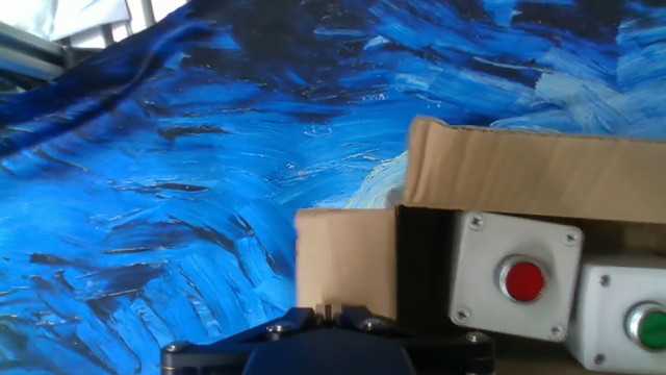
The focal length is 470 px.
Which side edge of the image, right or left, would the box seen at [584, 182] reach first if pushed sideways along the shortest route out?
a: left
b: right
b
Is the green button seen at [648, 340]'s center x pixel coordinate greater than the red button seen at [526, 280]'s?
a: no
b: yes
b
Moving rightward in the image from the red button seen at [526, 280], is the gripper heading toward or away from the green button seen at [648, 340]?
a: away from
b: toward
b
